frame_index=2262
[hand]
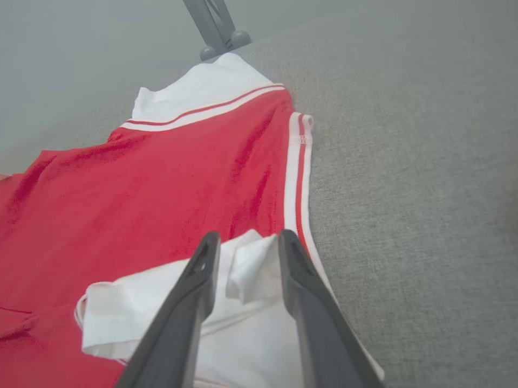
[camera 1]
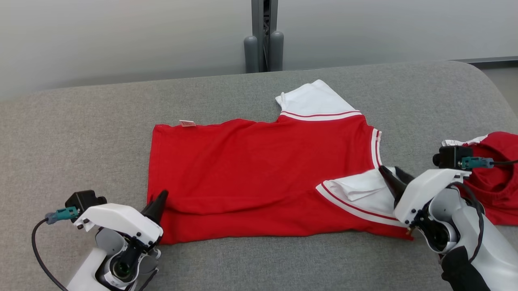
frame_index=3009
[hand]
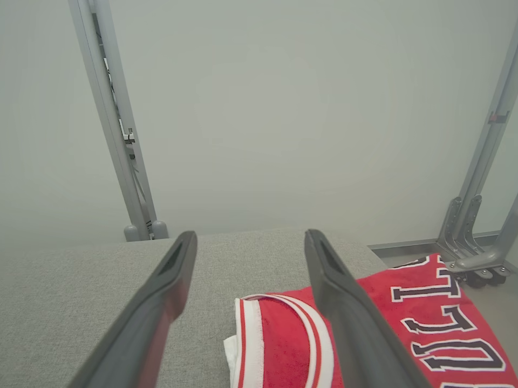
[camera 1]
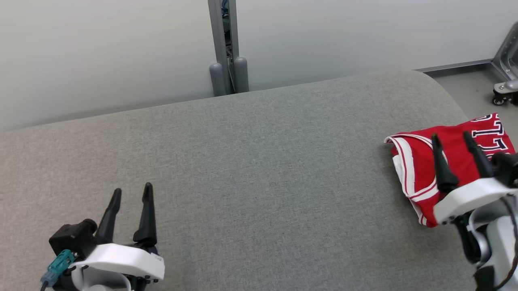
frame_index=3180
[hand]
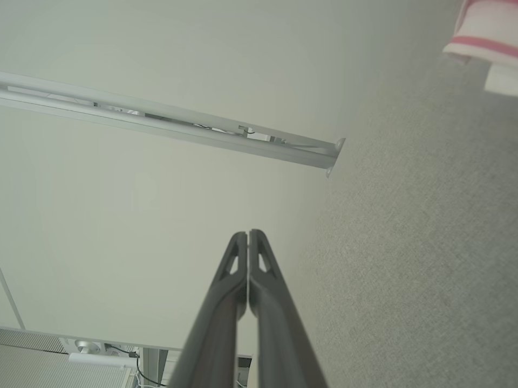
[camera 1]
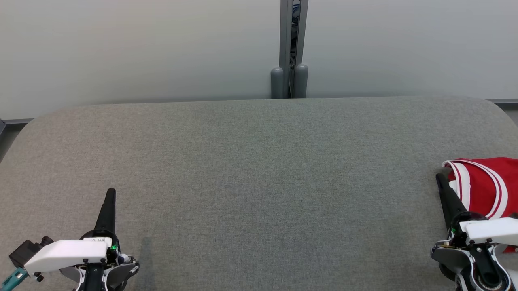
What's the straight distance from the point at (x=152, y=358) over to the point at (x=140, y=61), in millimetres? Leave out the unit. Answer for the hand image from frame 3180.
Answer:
1201
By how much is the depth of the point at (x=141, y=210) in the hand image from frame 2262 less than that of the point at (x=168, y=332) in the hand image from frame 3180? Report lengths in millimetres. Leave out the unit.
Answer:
809
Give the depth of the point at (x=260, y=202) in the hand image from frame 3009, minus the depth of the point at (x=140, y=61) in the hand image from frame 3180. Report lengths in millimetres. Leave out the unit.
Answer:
209
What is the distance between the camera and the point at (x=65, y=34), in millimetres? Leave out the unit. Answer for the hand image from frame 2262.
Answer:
508
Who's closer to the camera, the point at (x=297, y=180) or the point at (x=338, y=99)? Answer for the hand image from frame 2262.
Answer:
point at (x=297, y=180)
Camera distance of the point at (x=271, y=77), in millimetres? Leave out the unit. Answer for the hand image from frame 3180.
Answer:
593
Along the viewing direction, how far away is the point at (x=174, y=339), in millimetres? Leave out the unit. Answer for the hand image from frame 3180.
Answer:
1038
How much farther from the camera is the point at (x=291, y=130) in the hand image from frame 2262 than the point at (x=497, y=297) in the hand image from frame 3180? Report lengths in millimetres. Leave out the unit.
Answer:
50
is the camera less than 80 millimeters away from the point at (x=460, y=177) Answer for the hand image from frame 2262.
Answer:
No.
